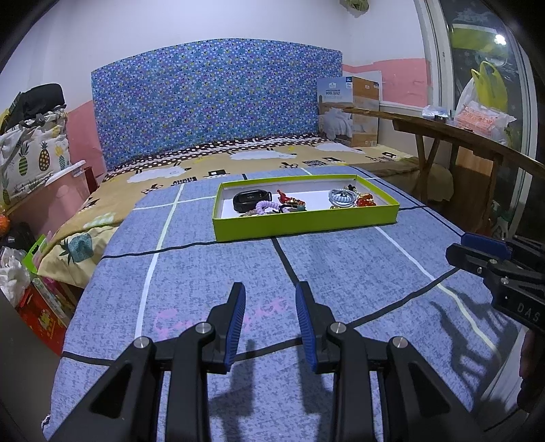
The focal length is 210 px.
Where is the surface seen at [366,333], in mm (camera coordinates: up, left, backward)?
(-82, -80, -146)

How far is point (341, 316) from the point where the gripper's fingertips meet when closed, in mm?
81

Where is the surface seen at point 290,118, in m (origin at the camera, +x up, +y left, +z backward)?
(0.896, -0.160, -1.453)

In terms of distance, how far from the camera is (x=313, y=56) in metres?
1.21

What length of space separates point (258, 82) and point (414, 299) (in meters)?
1.59

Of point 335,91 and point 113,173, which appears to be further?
point 335,91

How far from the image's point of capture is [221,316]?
0.279 feet

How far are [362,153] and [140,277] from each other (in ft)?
4.22

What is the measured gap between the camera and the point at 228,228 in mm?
262

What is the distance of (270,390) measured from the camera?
11.3 cm

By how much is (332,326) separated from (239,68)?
1618 millimetres

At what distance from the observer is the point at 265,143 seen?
135.3 cm

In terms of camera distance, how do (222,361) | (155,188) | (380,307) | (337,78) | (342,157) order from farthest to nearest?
(337,78) > (342,157) > (155,188) > (380,307) > (222,361)

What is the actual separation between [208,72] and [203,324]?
157.3 centimetres

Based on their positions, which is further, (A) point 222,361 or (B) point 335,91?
(B) point 335,91

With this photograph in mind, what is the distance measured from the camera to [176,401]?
0.04 metres

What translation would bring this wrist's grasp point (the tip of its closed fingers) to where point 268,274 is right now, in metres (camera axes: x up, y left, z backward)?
(-0.008, 0.000, -0.087)

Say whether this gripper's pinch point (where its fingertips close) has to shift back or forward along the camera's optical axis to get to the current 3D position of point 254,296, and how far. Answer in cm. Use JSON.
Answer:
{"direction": "forward", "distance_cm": 6.2}

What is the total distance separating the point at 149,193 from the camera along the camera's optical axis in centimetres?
45.5

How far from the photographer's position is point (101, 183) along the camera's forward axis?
37.05 inches

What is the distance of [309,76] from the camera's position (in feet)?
4.26

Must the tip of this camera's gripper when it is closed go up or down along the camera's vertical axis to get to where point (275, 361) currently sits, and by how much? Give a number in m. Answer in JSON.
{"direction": "down", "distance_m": 0.058}

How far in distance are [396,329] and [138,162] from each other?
1.53 m

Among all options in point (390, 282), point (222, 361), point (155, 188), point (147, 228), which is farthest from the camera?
point (155, 188)

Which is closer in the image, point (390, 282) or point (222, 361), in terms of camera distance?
point (222, 361)

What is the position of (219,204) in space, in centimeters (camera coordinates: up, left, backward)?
(4.7, 8.0, -32.9)

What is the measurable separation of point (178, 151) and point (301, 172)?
44.60 inches
